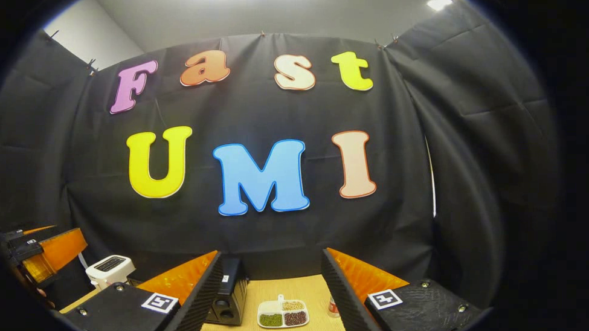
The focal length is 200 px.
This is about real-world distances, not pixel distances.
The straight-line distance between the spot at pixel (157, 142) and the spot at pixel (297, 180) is 58 cm.
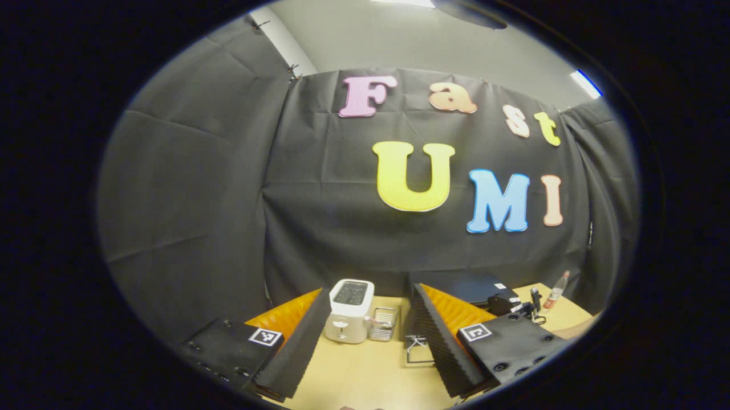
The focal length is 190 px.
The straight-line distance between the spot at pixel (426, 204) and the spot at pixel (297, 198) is 56 cm.
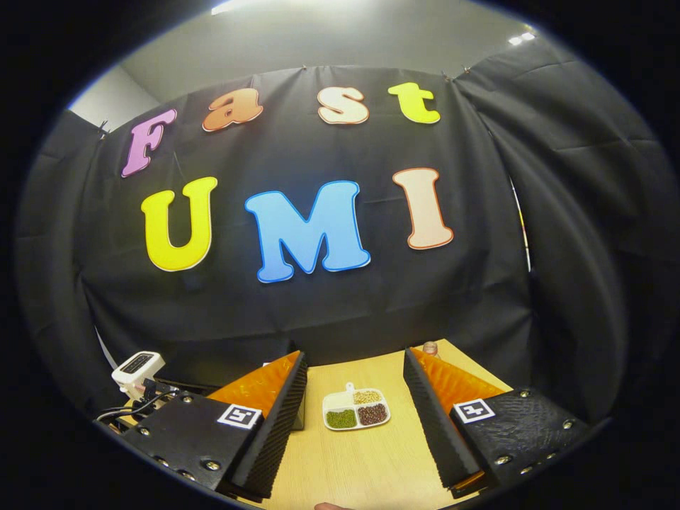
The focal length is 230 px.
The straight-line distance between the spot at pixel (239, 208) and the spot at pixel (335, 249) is 31 cm.
